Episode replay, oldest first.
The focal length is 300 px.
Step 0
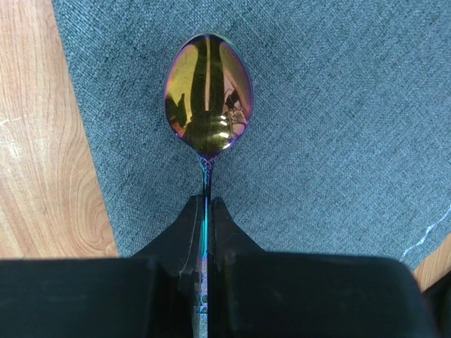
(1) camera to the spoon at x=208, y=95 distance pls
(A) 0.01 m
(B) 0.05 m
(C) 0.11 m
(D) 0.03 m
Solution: C
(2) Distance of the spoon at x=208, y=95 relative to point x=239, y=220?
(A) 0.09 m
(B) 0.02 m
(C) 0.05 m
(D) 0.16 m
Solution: A
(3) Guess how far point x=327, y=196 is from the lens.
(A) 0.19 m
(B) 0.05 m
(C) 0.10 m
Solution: A
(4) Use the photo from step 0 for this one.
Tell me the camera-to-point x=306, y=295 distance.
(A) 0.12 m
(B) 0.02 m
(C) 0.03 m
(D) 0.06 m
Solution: C
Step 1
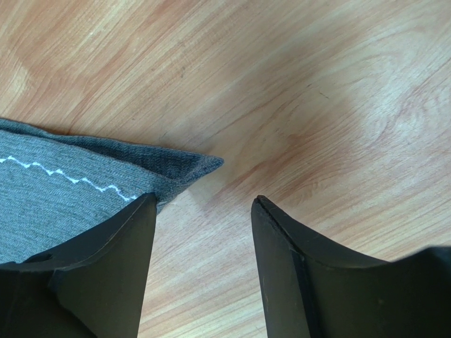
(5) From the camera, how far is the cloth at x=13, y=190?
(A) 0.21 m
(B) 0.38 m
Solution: A
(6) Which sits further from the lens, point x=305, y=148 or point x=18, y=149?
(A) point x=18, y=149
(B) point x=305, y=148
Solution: A
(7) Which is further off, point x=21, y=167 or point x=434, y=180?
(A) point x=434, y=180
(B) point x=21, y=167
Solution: B
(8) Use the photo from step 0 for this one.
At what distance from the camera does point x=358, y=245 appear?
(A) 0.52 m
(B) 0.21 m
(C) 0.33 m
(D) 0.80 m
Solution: B
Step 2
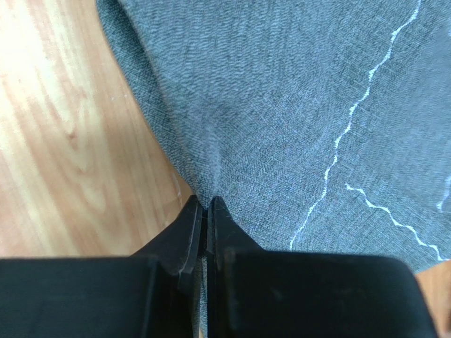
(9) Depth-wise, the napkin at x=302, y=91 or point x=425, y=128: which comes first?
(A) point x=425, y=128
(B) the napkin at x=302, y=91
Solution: B
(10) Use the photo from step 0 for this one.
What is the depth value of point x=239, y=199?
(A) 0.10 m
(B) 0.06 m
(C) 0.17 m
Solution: C
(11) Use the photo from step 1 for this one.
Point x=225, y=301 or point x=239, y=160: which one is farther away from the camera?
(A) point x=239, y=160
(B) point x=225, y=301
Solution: B
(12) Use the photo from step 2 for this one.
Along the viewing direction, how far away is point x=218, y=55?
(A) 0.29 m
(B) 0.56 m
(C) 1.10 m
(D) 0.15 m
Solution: D
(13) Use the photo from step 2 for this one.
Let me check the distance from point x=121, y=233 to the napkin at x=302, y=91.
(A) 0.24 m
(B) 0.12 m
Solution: B
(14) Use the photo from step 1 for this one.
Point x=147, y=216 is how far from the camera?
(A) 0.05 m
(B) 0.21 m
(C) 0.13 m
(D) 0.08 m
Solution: C
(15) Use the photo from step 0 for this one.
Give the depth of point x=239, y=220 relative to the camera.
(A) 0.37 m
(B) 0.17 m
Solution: B
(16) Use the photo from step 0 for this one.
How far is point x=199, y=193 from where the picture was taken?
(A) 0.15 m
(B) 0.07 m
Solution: A
